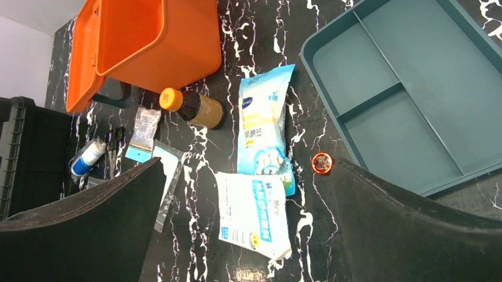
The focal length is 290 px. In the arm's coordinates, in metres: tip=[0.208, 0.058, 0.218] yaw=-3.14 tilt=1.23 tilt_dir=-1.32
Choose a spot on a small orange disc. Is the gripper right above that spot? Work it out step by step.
Small orange disc: at (322, 161)
Where the gripper would land: (356, 184)
Offset right in the picture ~ -0.035 m
Offset up in the picture ~ 0.027 m
Picture right, in the arm's axes = (cos(yaw), sin(yaw)) = (cos(-3.14), sin(-3.14)) = (-1.000, -0.002)
Picture up, in the arm's axes = (-sin(yaw), cos(yaw)) = (0.002, -1.000)
Move = offset right * picture right + offset up * picture up = -0.035 * (-1.000, -0.002) + 0.027 * (0.002, -1.000) = (0.035, -0.027) m
Goal = tip + move = (0.208, 0.058) + (0.035, -0.027) = (0.243, 0.031) m
Distance to move = sqrt(0.035**2 + (-0.027)**2) = 0.044 m
Lined up (within 0.02 m)? 0.044 >= 0.02, so no
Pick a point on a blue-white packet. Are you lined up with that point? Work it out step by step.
Blue-white packet: at (263, 159)
Where the gripper would land: (356, 184)
Offset right in the picture ~ -0.104 m
Offset up in the picture ~ 0.035 m
Picture right, in the arm's axes = (cos(yaw), sin(yaw)) = (cos(-3.14), sin(-3.14)) = (-1.000, -0.002)
Picture up, in the arm's axes = (-sin(yaw), cos(yaw)) = (0.002, -1.000)
Move = offset right * picture right + offset up * picture up = -0.104 * (-1.000, -0.002) + 0.035 * (0.002, -1.000) = (0.104, -0.035) m
Goal = tip + move = (0.208, 0.058) + (0.104, -0.035) = (0.312, 0.023) m
Distance to move = sqrt(0.104**2 + (-0.035)**2) = 0.110 m
Lined up (within 0.02 m)? 0.110 >= 0.02, so no
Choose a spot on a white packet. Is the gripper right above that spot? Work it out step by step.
White packet: at (251, 193)
Where the gripper would land: (356, 184)
Offset right in the picture ~ -0.117 m
Offset up in the picture ~ -0.007 m
Picture right, in the arm's axes = (cos(yaw), sin(yaw)) = (cos(-3.14), sin(-3.14)) = (-1.000, -0.002)
Picture up, in the arm's axes = (-sin(yaw), cos(yaw)) = (0.002, -1.000)
Move = offset right * picture right + offset up * picture up = -0.117 * (-1.000, -0.002) + (-0.007) * (0.002, -1.000) = (0.117, 0.007) m
Goal = tip + move = (0.208, 0.058) + (0.117, 0.007) = (0.325, 0.065) m
Distance to move = sqrt(0.117**2 + 0.007**2) = 0.117 m
Lined up (within 0.02 m)? 0.117 >= 0.02, so no
